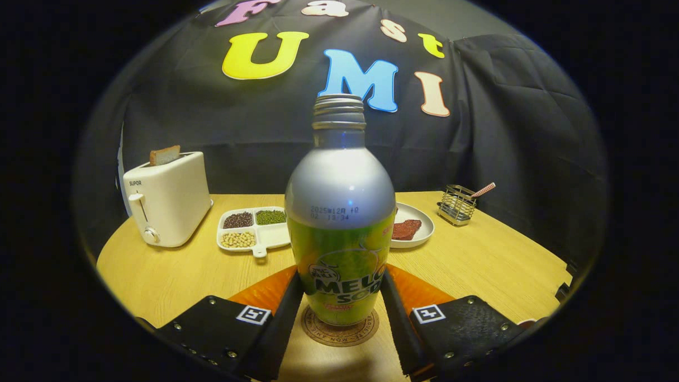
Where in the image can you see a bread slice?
(165, 154)

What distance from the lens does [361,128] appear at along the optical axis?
0.089 metres

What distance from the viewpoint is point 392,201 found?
0.093 metres

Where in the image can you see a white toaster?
(166,202)

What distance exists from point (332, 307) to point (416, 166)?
2.551 feet

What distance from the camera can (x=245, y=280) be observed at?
0.198 m

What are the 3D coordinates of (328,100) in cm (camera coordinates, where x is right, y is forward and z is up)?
(-0.6, 8.2, 5.2)

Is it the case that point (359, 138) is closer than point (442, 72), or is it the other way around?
point (359, 138)

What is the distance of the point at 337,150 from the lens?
8.8 cm

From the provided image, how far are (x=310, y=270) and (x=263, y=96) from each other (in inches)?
23.40

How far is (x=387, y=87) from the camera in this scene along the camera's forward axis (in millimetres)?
611

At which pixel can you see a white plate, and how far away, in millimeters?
(426, 230), 351 millimeters

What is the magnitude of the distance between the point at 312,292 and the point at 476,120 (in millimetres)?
1089

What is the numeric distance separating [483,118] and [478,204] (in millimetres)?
530

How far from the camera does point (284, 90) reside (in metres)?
0.491

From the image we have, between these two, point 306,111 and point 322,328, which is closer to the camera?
point 322,328

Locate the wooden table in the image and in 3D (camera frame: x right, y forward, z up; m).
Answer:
[482, 261], at (0.282, 0.252, -0.158)

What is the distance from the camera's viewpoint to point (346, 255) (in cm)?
8.6

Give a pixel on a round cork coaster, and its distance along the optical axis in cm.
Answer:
(340, 331), 13.3 cm

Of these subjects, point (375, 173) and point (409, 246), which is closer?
point (375, 173)

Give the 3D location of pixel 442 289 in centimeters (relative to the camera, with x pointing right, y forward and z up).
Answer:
(15.4, 20.3, -16.9)

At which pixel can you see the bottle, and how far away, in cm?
[340,211], 7.9 cm

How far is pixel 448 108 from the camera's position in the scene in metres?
0.730
